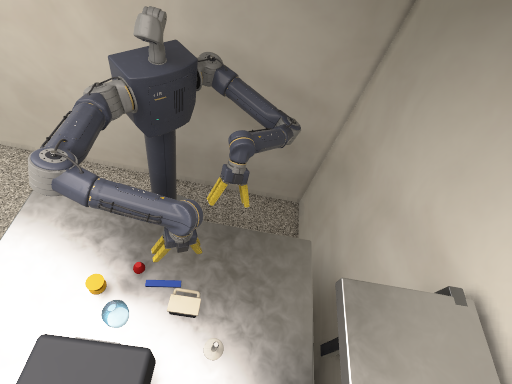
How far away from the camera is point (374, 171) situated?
1.409m

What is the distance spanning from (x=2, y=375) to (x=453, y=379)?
1209 millimetres

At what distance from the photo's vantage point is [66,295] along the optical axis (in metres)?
1.072

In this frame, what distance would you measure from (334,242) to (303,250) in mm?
414

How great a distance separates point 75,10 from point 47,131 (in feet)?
3.452

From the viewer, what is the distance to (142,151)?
2303 mm

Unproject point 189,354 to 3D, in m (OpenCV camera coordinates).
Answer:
(-0.227, 0.555, 1.044)

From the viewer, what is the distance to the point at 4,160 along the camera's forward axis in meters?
2.318

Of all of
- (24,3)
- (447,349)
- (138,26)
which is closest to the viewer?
(447,349)

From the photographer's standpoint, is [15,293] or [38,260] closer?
[15,293]

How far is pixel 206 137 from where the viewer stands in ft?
6.968

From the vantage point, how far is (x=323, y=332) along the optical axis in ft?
5.314

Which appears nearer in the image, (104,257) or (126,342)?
(126,342)

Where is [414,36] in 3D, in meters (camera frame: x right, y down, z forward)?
(0.669, -0.657, 1.292)

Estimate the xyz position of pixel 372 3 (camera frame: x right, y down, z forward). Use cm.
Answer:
(52.0, -84.1, 136.5)

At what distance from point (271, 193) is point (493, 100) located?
1.844 metres

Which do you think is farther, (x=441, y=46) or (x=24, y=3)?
(x=24, y=3)

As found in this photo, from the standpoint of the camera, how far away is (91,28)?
1577mm

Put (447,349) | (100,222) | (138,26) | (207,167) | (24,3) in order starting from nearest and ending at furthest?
1. (447,349)
2. (138,26)
3. (100,222)
4. (24,3)
5. (207,167)

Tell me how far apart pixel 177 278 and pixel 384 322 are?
2.565 feet

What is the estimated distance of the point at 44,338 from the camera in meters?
0.807

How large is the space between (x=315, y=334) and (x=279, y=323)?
2.235ft

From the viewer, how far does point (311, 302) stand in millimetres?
1235
